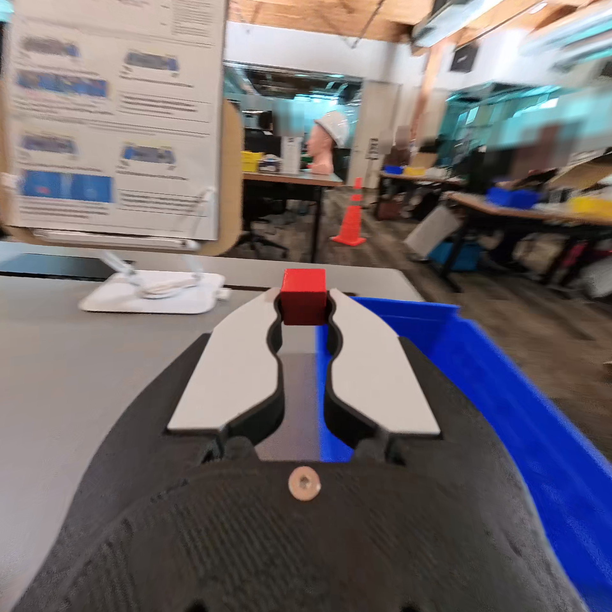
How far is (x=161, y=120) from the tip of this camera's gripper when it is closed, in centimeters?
40.4

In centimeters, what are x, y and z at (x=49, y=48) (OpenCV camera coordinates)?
(-35.3, -35.5, 35.4)

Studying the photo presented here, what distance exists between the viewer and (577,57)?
4.470 metres

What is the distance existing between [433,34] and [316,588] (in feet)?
20.308

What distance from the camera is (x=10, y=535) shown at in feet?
0.667

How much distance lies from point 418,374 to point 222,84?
0.484 m

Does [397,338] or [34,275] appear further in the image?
[34,275]

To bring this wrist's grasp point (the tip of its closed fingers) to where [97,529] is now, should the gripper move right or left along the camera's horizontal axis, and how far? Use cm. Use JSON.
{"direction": "left", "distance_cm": 3.8}

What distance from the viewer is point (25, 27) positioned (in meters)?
0.351

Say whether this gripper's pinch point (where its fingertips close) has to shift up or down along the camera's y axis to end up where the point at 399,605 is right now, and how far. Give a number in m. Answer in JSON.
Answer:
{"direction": "down", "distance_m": 0.051}

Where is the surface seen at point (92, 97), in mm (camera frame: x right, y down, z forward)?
(-299, -293, 361)

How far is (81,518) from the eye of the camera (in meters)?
0.048

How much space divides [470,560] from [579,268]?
3.454 metres

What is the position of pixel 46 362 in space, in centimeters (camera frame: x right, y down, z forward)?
(-35.2, 7.7, 34.9)

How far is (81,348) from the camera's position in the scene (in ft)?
1.240

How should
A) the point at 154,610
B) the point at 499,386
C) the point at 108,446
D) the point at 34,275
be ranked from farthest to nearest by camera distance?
the point at 34,275 > the point at 499,386 > the point at 108,446 > the point at 154,610

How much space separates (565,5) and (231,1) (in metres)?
5.626

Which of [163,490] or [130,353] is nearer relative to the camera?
[163,490]

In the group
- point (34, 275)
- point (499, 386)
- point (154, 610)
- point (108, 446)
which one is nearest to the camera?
point (154, 610)

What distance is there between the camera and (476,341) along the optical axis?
0.330 m

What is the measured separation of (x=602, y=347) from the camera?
1.710 metres

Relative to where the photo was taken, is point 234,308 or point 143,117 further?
point 234,308

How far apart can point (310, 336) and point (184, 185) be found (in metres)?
0.308

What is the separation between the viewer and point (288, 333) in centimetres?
45.2

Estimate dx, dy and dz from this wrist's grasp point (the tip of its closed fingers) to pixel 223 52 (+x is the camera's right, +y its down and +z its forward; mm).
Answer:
(-120, -366, 232)

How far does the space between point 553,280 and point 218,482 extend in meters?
3.564

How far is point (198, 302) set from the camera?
19.77 inches
